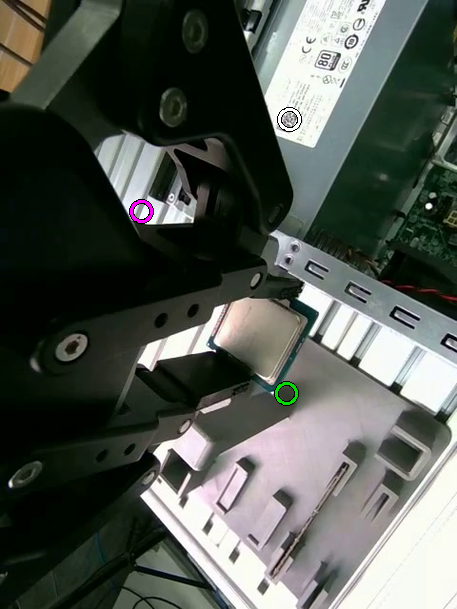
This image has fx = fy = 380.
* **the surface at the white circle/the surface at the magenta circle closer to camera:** surface at the white circle
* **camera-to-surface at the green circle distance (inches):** 14.3
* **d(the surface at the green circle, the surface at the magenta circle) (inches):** 11.3
